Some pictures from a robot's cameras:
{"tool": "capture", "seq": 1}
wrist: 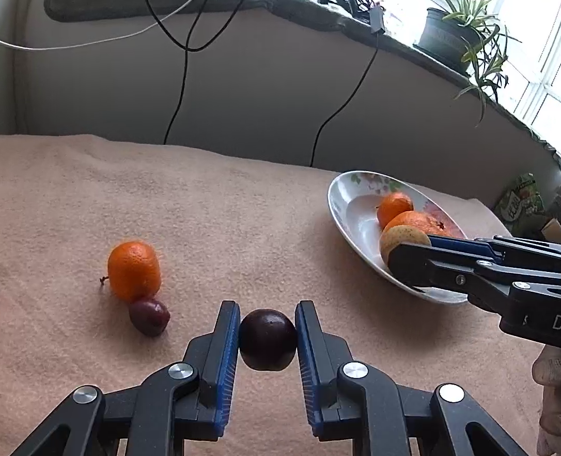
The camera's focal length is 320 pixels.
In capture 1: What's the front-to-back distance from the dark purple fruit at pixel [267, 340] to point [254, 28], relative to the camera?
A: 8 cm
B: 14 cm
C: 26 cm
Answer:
C: 26 cm
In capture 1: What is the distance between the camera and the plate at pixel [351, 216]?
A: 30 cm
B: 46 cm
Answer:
A: 30 cm
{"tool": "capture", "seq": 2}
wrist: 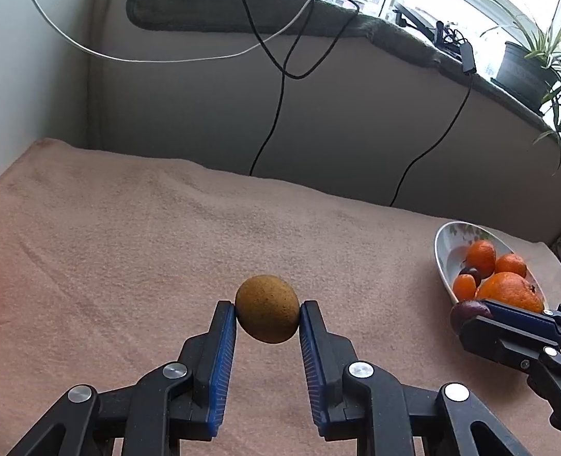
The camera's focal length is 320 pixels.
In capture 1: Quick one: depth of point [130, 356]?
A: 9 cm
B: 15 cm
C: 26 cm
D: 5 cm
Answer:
B: 15 cm
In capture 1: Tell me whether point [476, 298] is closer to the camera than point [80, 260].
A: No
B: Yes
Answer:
B: Yes
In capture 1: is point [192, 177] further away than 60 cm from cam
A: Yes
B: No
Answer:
B: No
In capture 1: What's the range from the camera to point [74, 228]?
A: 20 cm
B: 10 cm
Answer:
A: 20 cm
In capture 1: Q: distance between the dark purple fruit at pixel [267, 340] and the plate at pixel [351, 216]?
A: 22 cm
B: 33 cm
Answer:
A: 22 cm
